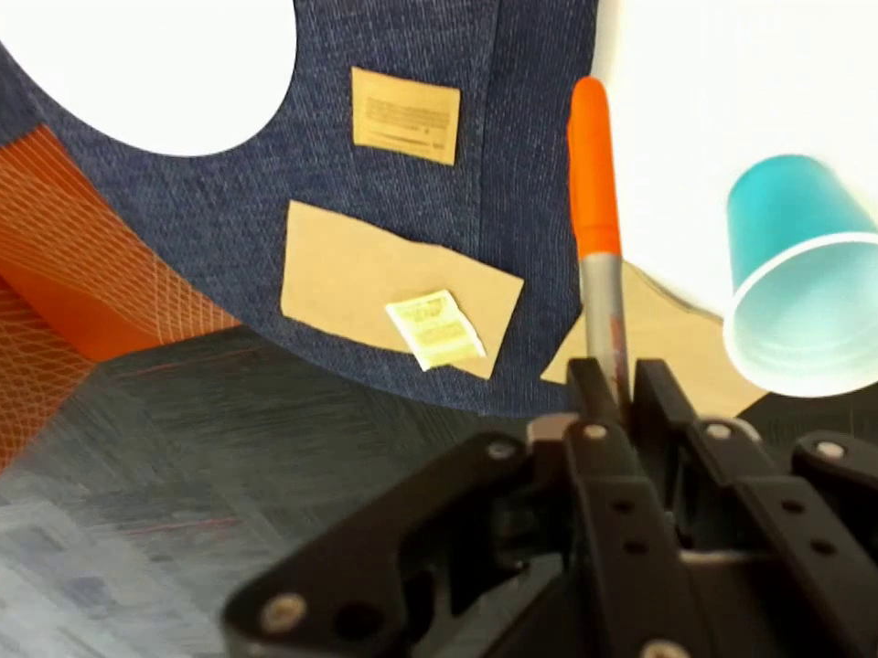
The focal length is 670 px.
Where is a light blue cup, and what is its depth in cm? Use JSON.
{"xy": [831, 321], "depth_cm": 36.6}
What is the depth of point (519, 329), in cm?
48.8
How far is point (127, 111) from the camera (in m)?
0.421
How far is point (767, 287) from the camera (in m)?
0.376
